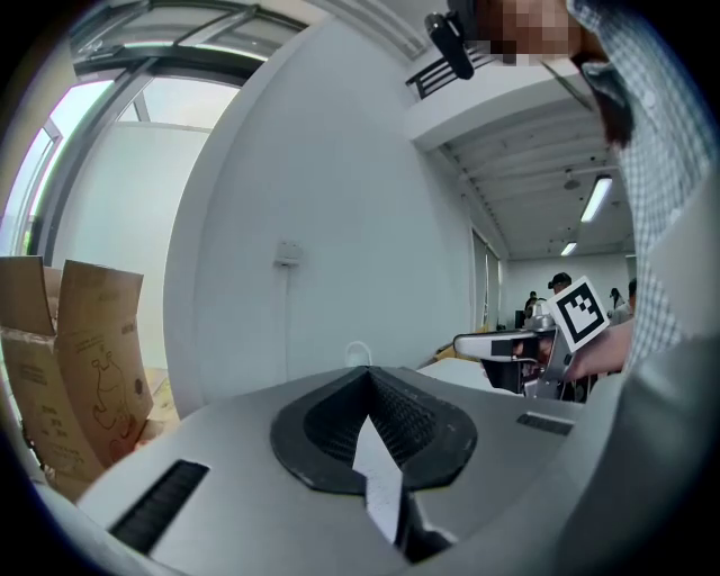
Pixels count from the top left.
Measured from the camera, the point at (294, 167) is 56 cm away.
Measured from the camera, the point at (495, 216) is 255 cm away.
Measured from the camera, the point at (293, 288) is 56 cm away.
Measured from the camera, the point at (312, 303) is 60 cm away.
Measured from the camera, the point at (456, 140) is 125 cm away.
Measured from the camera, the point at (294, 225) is 57 cm away.
